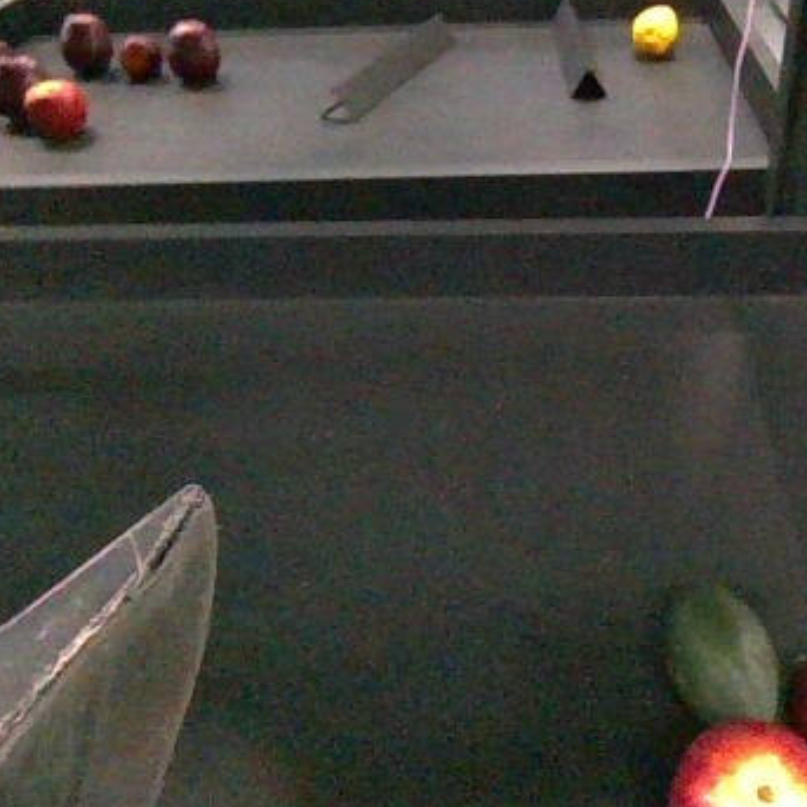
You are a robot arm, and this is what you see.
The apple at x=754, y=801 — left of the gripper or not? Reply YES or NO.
NO.
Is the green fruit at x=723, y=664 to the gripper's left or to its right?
Right.
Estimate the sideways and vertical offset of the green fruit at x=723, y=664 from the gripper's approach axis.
Right by 9.8 centimeters / down by 33.9 centimeters.
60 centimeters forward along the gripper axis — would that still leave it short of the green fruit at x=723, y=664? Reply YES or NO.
NO.
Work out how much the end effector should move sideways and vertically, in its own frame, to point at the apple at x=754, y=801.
Right by 9.5 centimeters / down by 32.7 centimeters.
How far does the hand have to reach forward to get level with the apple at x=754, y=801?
Roughly 17.7 centimeters.
